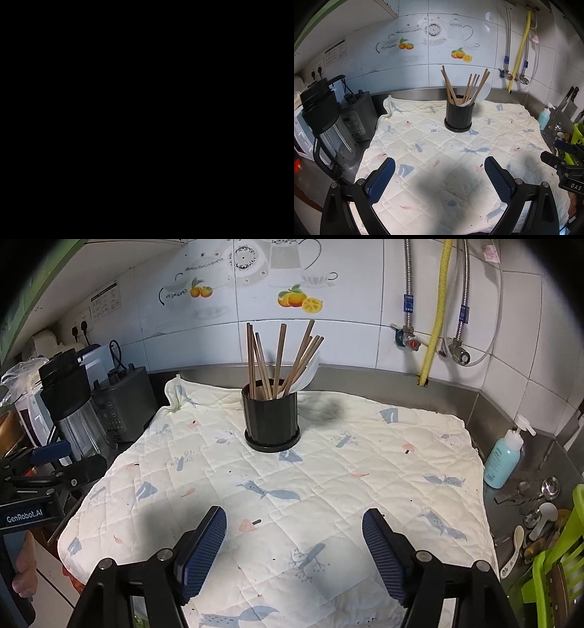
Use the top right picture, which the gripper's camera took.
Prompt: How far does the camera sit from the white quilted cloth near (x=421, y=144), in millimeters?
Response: 371

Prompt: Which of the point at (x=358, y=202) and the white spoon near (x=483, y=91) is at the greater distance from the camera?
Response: white spoon near (x=483, y=91)

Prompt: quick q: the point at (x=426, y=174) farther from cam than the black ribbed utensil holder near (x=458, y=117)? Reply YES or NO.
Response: NO

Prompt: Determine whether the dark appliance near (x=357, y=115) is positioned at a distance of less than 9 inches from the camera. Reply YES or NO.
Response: NO

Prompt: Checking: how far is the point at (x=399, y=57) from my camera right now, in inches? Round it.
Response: 16

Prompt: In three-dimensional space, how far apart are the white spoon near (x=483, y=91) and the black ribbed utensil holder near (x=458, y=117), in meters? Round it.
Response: 0.13

